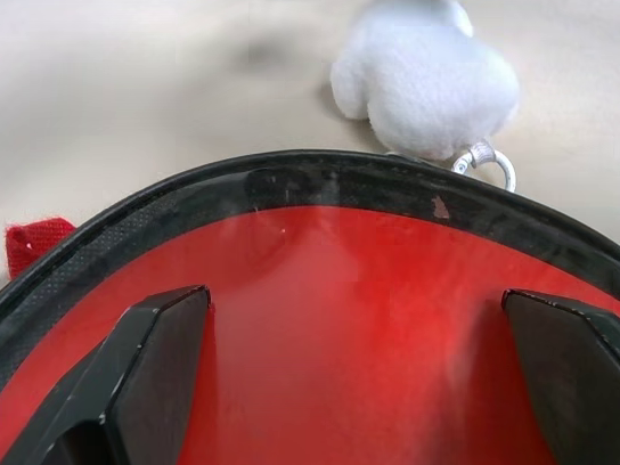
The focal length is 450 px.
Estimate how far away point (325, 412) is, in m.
0.10
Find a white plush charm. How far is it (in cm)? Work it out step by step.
Position in the image: (437, 91)
Edge pixels: (373, 128), (472, 29)
Size in the image = √((472 - 373)² + (128 - 29)²) = 140 px
Real size ≈ 4.6 cm
Depth = focal length · real size / size in the image = 450 · 4.6 / 140 = 14.8 cm
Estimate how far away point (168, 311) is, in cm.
8.2
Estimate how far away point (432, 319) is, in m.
0.11
